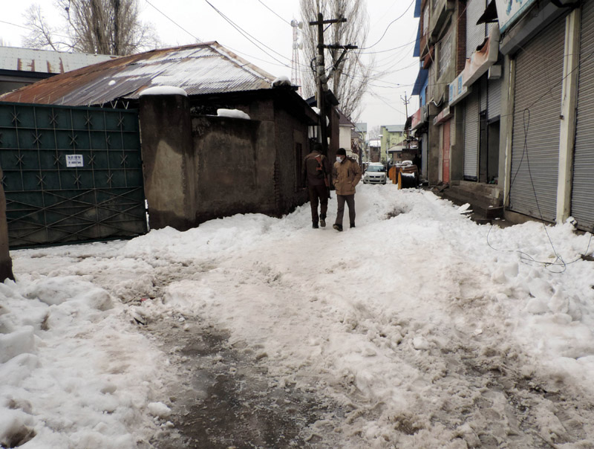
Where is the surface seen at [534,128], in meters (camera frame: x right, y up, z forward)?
(4.95, 1.99, 8.13)

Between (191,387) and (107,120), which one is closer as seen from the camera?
(191,387)

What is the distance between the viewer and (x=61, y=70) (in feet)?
79.4

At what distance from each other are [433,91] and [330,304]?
20.6m

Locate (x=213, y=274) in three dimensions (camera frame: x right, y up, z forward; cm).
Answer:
(-118, -71, 551)

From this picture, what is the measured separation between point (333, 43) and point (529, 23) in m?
21.5

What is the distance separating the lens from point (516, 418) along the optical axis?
2.53 m

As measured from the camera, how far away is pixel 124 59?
14797mm

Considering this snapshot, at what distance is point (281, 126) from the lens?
10398mm

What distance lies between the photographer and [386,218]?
10398 mm

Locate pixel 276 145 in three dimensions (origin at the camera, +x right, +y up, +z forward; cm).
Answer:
(-51, 199, 980)

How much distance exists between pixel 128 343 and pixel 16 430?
54.9 inches

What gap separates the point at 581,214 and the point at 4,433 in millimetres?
7568

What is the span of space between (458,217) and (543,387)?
7.98 metres

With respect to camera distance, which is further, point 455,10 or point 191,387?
point 455,10

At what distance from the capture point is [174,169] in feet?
26.0

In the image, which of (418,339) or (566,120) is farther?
(566,120)

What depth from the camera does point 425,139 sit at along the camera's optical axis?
2989 centimetres

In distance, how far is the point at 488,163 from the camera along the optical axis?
1274 cm

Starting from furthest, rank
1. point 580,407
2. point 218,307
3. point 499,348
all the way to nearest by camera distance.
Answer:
point 218,307 → point 499,348 → point 580,407

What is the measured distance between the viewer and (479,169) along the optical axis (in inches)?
533

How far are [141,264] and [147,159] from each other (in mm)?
2763

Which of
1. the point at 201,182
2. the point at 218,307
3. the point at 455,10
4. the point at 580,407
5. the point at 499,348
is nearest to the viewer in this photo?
the point at 580,407
